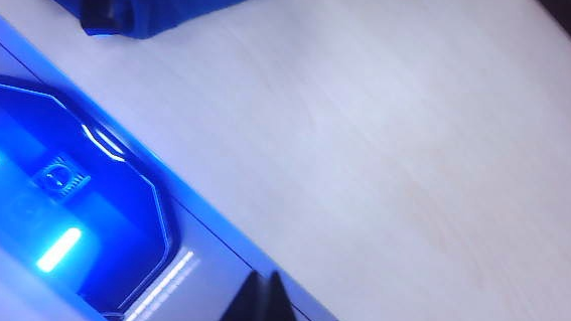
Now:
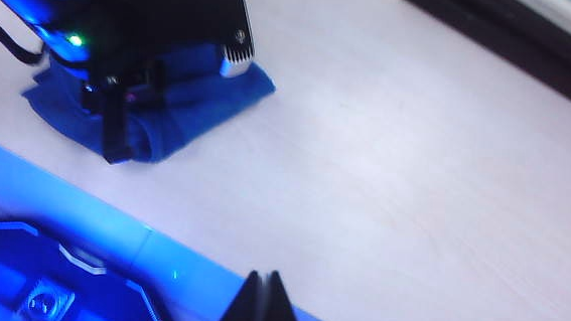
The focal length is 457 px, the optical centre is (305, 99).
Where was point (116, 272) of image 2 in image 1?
[132, 164]
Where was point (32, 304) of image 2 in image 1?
[47, 174]
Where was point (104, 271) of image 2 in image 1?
[122, 160]
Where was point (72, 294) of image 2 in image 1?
[87, 175]
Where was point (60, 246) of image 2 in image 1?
[83, 125]
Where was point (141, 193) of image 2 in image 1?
[187, 147]
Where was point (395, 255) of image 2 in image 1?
[435, 277]
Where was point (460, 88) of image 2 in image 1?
[560, 115]
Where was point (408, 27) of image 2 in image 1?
[524, 30]
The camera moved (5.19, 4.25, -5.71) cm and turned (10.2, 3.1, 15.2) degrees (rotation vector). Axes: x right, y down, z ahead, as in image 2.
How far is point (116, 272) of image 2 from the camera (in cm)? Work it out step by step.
In image 1: (132, 164)
Lens distortion: small
With the camera's turn undone = (132, 164) rotated by (-10.2, -3.1, -15.2) degrees = (130, 302)
Disparity in y = 302 - 272 = 30 px
Pixels from centre = 302 - 99 = 203 px
Depth = (focal length * move down - pixels from centre * move ahead) / disparity = (457 * 4.25 - 203 * (-5.71)) / 30 = (1942.25 - (-1159.13)) / 30 = 3101.38 / 30 = 103.4 cm
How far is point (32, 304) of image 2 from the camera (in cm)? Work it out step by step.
In image 1: (47, 174)
Lens distortion: small
With the camera's turn undone = (47, 174) rotated by (-10.2, -3.1, -15.2) degrees = (39, 341)
Disparity in y = 341 - 304 = 37 px
Pixels from centre = 341 - 99 = 242 px
Depth = (focal length * move down - pixels from centre * move ahead) / disparity = (457 * 4.25 - 242 * (-5.71)) / 37 = (1942.25 - (-1381.82)) / 37 = 3324.07 / 37 = 89.8 cm
